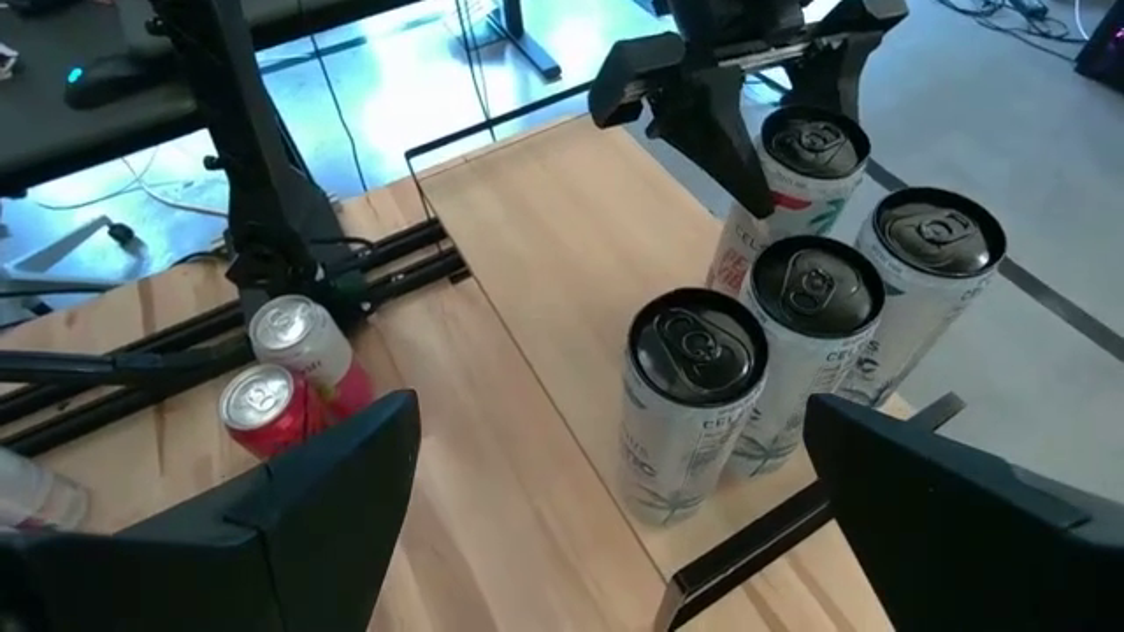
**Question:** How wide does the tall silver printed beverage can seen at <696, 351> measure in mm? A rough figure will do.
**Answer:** I'd put it at 47 millimeters.

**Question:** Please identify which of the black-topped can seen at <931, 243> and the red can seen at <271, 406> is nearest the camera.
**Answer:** The nearer one is the black-topped can.

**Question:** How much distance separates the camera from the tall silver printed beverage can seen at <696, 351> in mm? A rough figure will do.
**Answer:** 220 millimeters, roughly.

